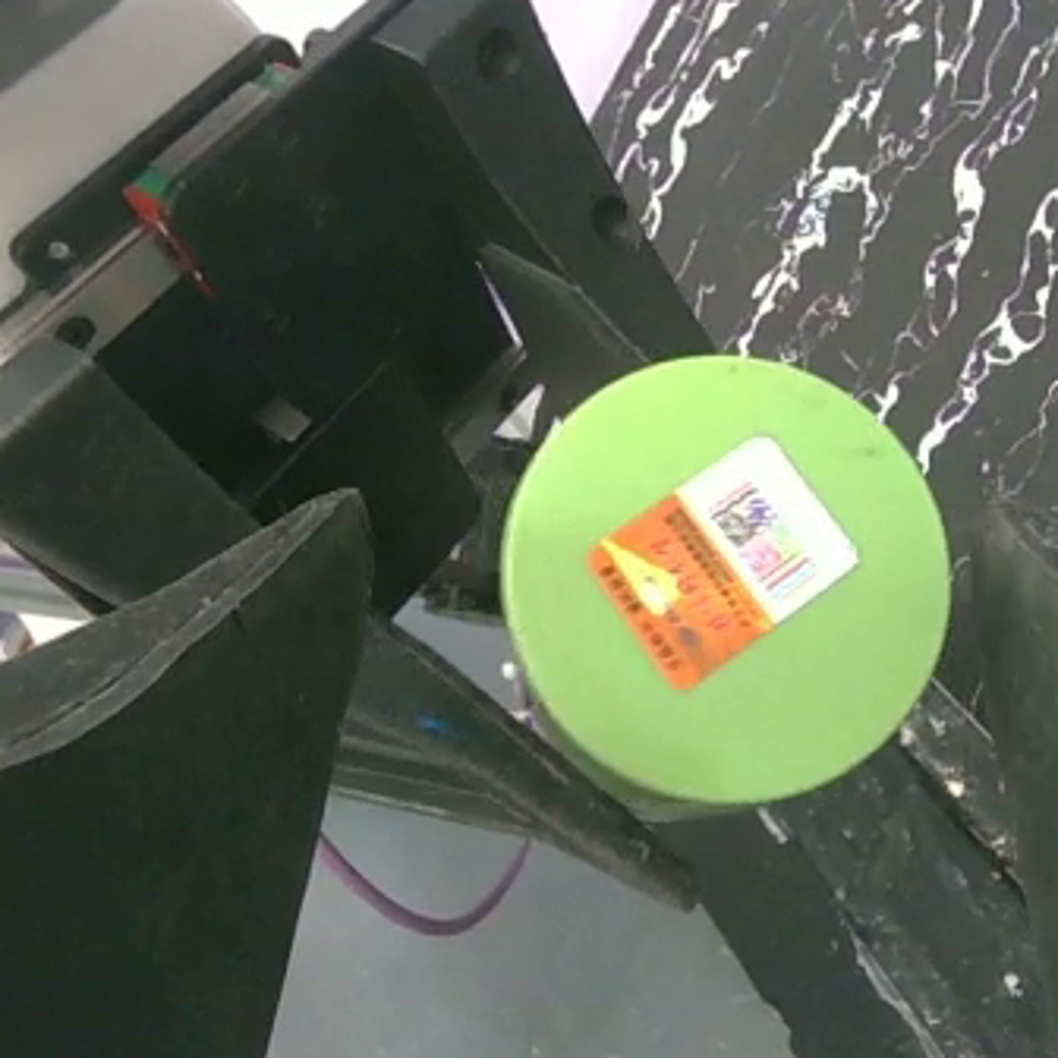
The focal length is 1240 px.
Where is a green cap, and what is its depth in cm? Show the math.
Location: (722, 540)
Edges: (655, 366), (798, 793)
Span in pixels = √((798 - 655)² + (793 - 366)²) = 450 px
Real span ≈ 5.0 cm
Depth = focal length · real span / span in pixels = 1240 · 5.0 / 450 = 13.8 cm
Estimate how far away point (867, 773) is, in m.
0.513
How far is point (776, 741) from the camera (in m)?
0.133
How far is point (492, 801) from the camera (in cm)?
18.7
